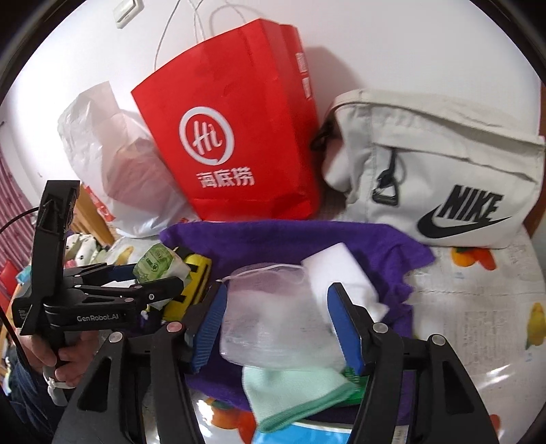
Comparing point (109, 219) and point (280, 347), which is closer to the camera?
point (280, 347)

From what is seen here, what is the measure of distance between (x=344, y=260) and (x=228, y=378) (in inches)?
6.67

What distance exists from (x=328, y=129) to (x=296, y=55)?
0.115 metres

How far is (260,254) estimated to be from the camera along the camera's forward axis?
0.279 metres

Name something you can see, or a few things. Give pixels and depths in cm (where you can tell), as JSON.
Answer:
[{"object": "beige Nike bag", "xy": [437, 178], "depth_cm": 16.4}, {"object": "white mesh pouch", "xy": [273, 314]}, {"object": "towel", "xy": [307, 239], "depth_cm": 25.9}, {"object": "mint cloth", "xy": [293, 393], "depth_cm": 11.3}, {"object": "white sponge block", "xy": [336, 270], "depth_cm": 19.1}]

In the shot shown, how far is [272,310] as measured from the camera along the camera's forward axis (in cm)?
16.2

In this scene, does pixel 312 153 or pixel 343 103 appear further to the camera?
pixel 312 153

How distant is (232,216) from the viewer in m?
0.332

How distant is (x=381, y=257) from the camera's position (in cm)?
20.4

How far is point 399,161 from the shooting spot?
18.4 centimetres

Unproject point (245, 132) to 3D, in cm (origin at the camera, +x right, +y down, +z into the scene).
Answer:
(-3.6, -11.3, 21.8)

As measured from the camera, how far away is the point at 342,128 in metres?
0.202

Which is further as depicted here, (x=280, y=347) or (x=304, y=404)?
(x=280, y=347)

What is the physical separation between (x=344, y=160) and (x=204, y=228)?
8.66 inches

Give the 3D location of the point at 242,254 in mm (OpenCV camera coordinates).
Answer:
(-49, 30, 288)

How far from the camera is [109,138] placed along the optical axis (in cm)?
23.5

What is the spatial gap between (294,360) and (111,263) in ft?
1.521

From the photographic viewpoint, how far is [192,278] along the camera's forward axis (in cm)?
25.3
